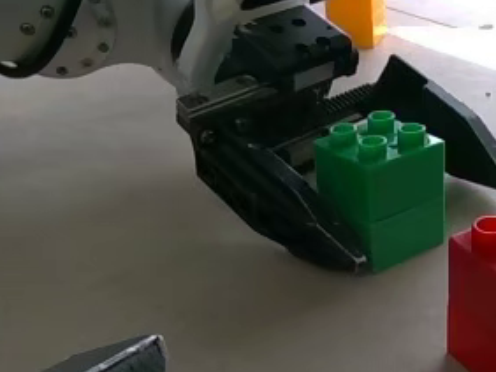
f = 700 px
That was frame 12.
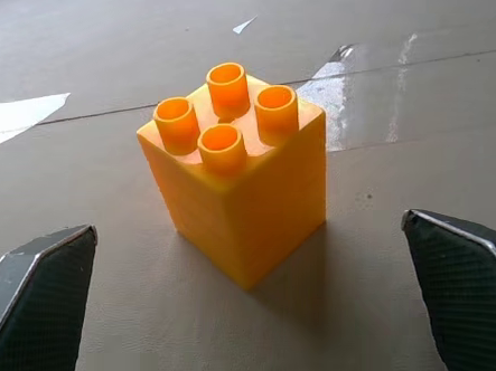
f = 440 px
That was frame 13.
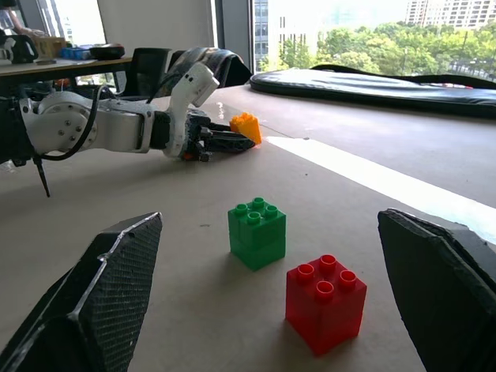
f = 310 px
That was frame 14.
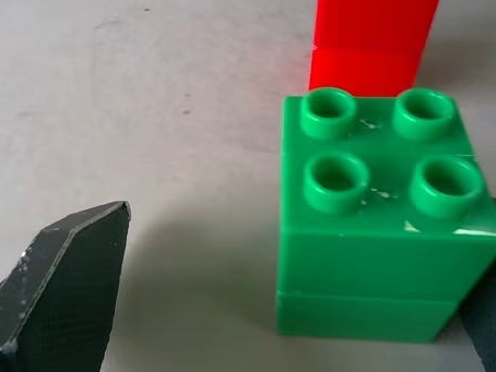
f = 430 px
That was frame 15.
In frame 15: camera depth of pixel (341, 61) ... 126 millimetres
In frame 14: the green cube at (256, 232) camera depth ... 220 millimetres
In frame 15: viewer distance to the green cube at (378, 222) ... 64 millimetres
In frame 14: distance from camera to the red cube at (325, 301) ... 158 millimetres
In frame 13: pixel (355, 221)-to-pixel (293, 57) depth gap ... 67 millimetres
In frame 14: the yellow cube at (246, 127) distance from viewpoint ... 431 millimetres
